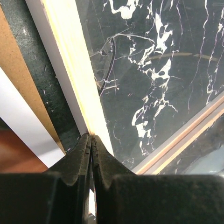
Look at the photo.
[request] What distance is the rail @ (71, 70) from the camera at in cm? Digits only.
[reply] 11.7
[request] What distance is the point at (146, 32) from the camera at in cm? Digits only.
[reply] 15.7
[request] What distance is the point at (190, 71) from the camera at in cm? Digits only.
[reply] 23.6
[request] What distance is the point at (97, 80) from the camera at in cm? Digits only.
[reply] 14.8
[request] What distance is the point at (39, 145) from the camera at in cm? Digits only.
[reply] 13.4
